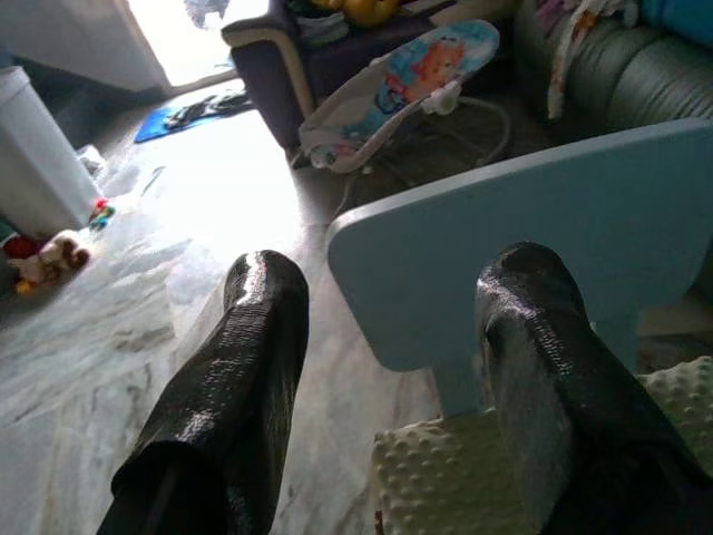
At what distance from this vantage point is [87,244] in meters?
1.590

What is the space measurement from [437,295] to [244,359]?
36.6 cm

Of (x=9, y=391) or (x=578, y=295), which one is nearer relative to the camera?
(x=578, y=295)

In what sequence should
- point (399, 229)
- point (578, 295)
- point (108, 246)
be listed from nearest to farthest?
point (578, 295)
point (399, 229)
point (108, 246)

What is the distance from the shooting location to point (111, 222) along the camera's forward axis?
1.658 meters

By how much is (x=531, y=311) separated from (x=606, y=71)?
110.5cm

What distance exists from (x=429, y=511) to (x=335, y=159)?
980mm

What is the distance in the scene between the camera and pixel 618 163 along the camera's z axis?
0.373 meters

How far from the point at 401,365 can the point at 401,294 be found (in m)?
0.087

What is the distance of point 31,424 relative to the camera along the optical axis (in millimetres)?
1103

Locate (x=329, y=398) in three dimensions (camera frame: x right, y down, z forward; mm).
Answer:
(-71, 275, 981)

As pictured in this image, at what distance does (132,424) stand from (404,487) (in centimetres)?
80.6

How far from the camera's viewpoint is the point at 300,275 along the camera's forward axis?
0.320 feet

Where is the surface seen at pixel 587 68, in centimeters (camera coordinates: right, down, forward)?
(50.9, -45.8, 102.3)

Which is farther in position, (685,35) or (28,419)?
(28,419)

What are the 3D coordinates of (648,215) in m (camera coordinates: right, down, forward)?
(0.254, -0.049, 0.403)

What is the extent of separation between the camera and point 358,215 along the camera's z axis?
38.4 cm

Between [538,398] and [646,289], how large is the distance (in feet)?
1.510

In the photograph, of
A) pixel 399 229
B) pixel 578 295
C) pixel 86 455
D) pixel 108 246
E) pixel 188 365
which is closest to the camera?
pixel 188 365

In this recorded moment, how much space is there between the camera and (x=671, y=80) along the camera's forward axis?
0.827 metres

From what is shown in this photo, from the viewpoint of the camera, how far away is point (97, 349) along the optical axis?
4.034 feet

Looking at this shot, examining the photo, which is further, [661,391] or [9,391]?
[9,391]

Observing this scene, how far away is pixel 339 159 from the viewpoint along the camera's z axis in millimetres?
1243
